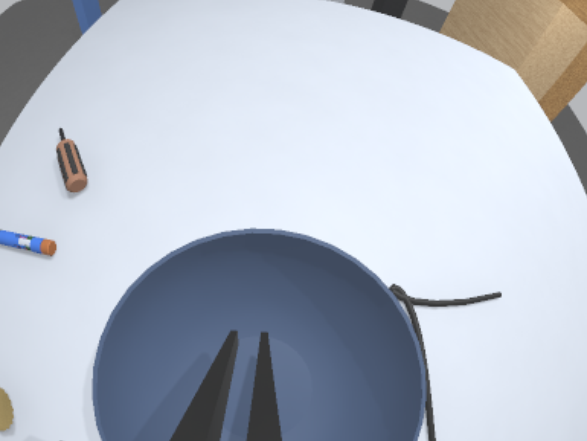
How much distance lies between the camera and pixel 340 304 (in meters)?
0.19

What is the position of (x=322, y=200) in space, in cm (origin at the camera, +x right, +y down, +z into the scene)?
(2.6, -1.8, 26.4)

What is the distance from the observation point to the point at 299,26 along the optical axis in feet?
1.39

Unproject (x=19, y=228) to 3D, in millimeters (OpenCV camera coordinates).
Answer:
(-261, 0, 201)

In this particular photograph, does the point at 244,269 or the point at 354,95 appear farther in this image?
the point at 354,95

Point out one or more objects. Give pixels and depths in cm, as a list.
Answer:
- bowl (316,351): 19.6 cm
- marker (23,241): 18.4 cm
- screwdriver (70,165): 21.5 cm

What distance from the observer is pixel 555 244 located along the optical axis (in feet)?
1.00

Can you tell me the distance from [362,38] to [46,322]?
1.852 ft

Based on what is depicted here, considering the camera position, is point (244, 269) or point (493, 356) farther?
point (493, 356)

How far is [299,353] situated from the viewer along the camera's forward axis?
7.71 inches

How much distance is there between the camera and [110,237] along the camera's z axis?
0.21 metres

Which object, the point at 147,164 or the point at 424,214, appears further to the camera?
the point at 424,214

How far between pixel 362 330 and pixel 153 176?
0.22 meters

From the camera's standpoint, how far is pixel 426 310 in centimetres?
23.1

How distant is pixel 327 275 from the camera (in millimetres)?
189

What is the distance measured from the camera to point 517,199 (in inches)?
12.75

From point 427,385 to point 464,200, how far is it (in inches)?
7.95

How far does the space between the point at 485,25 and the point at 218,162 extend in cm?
176.2
